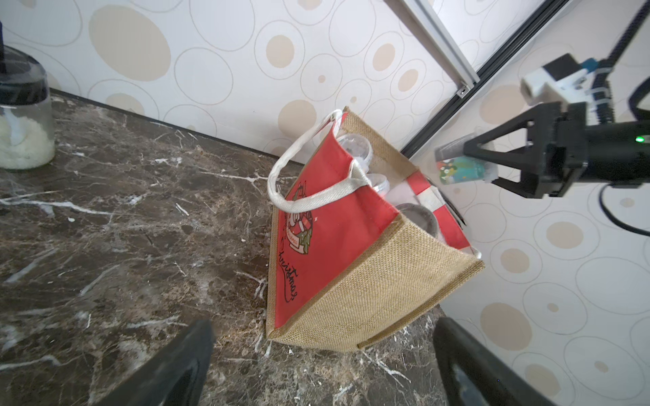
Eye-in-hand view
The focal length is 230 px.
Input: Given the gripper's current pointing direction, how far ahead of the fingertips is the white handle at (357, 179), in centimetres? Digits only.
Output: 15.3
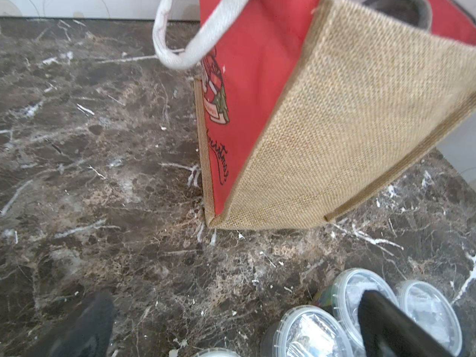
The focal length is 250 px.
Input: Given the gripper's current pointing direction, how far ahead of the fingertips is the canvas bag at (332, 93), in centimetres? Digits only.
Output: 10.6
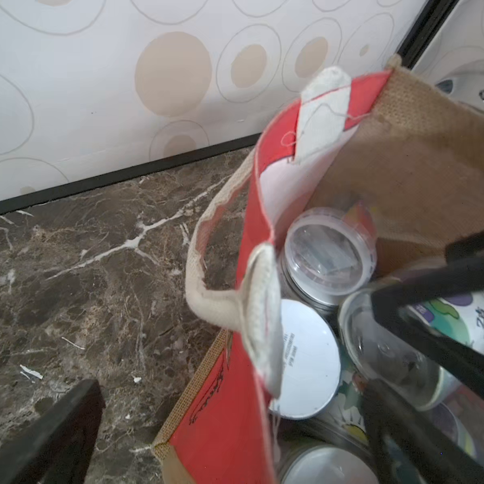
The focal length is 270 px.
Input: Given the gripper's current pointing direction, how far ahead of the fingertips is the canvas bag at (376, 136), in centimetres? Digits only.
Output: 13.0
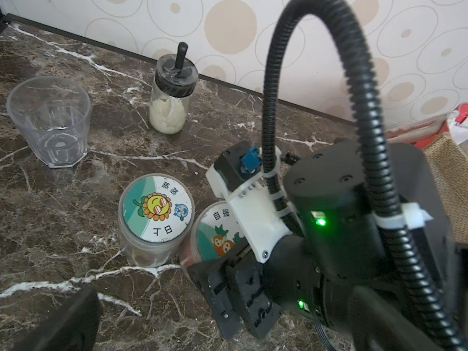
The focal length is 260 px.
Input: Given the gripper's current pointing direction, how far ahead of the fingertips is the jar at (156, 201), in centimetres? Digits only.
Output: 17.5
